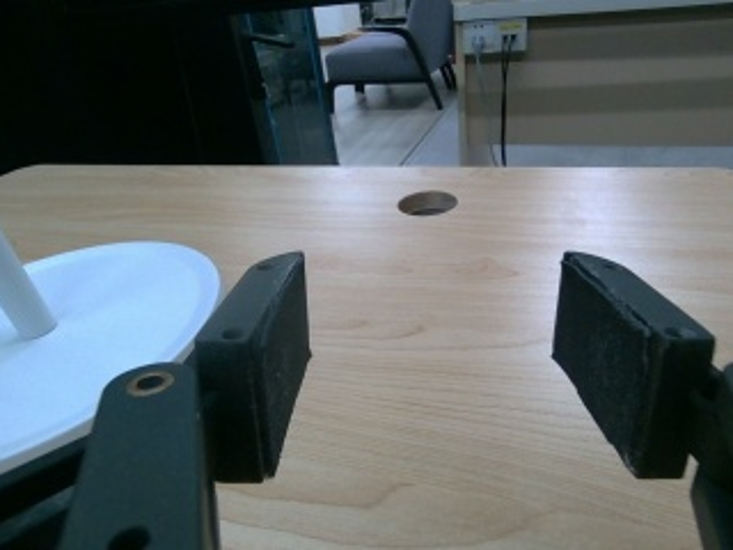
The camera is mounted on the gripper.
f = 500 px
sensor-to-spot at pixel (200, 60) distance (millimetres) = 1427
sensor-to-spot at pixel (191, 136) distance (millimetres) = 1454
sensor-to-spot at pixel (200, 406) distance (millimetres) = 67
